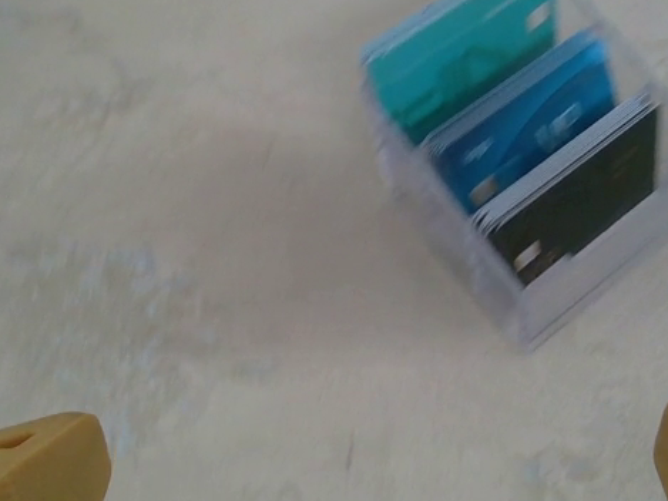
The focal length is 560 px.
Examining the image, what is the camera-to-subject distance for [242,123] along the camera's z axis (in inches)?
11.38

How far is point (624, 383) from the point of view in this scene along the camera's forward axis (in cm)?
22.8

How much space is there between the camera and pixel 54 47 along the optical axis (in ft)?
1.05

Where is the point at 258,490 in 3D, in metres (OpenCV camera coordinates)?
(-0.030, 0.097, 0.231)

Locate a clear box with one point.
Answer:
[588,286]

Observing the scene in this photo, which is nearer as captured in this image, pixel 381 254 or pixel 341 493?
pixel 341 493

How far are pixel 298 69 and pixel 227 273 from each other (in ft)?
0.39

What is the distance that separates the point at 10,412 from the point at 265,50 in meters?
0.21

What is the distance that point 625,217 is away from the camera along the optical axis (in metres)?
0.23

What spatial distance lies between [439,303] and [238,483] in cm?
11.3

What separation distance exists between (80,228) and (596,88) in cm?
24.6

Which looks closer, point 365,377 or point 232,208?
point 365,377

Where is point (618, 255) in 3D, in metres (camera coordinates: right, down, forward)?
(0.128, 0.002, 0.240)

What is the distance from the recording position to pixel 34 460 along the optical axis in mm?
82

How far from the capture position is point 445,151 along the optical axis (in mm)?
204

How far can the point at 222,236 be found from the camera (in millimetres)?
269

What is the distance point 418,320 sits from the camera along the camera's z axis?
0.25 m

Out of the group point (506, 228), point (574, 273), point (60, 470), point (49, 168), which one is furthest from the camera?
point (49, 168)
